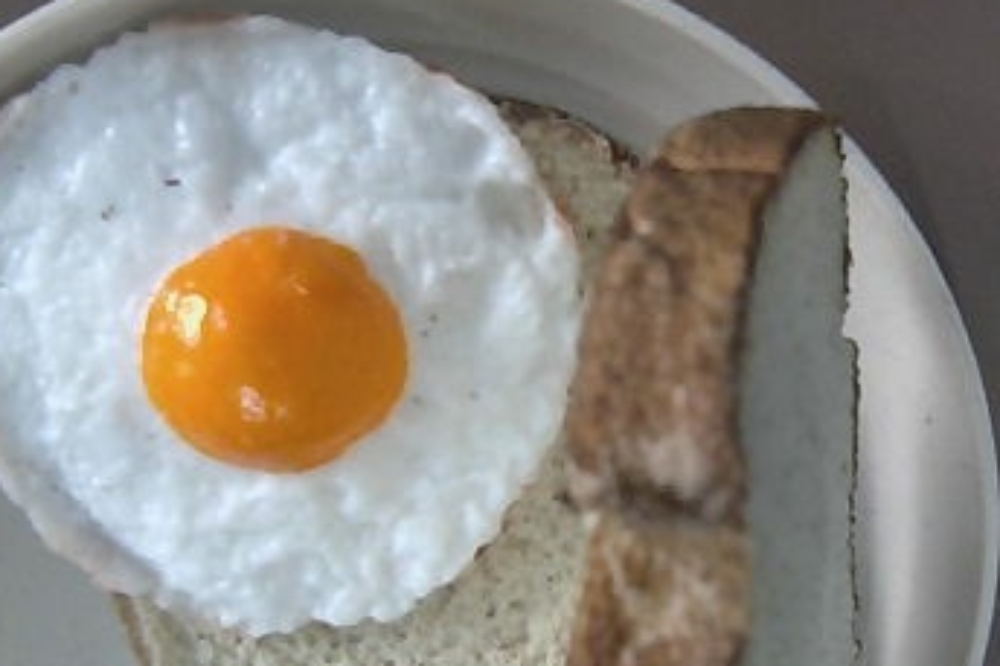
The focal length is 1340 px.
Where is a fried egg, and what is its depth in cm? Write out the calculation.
Pixel: (268, 347)
Edges: (175, 608), (319, 29)
Size in pixels = √((319 − 175)² + (608 − 29)²) = 597 px
Real size ≈ 8.8 cm
Depth = focal length × real size / size in pixels = 1340 × 8.8 / 597 = 19.8 cm
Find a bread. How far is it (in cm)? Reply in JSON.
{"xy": [702, 490], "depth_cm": 12.2}
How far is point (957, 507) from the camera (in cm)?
22.7
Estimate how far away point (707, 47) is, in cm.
19.6
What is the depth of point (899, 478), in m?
0.232
